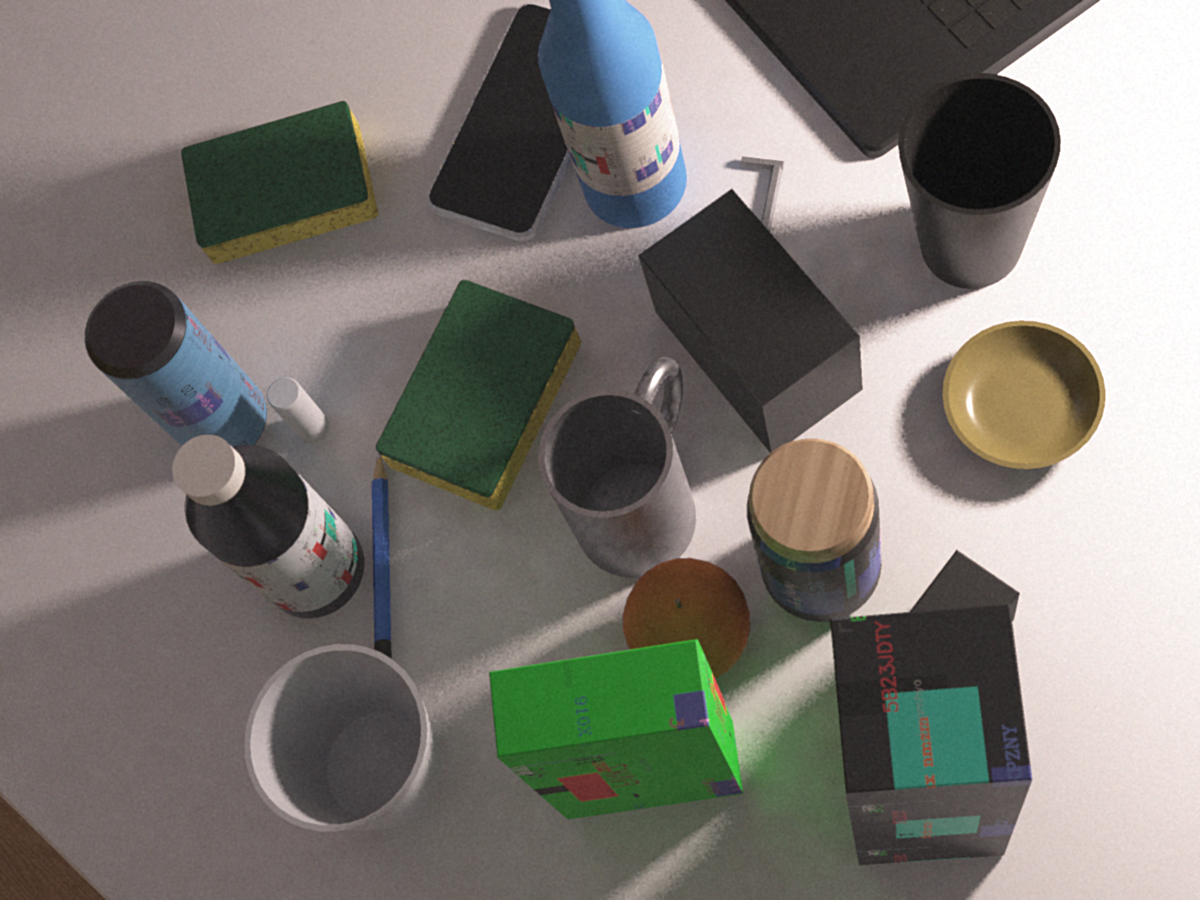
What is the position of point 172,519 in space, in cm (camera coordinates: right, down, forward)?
(-23.7, 3.9, 102.7)

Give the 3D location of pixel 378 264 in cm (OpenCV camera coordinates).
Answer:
(-12.7, -10.6, 106.1)

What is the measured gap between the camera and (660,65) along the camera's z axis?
93.6cm

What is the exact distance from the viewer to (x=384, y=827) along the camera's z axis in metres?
0.931

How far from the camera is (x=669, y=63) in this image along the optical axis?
3.532 feet

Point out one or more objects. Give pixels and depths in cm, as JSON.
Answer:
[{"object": "bottle", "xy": [268, 526], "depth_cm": 87.9}, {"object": "box", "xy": [753, 321], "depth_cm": 93.2}]

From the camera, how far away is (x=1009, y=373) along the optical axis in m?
0.977

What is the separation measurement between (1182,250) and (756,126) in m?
0.244

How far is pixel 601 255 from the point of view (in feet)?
3.417

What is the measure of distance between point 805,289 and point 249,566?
0.308 m

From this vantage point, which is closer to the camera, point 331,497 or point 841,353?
point 841,353

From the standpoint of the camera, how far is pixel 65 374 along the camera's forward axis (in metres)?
1.069

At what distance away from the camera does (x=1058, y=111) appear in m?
1.028

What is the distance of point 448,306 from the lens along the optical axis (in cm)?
101.2

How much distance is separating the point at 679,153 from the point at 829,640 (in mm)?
279

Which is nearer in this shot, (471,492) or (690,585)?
(690,585)

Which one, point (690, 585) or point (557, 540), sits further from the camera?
point (557, 540)

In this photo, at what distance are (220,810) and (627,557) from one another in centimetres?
25.2
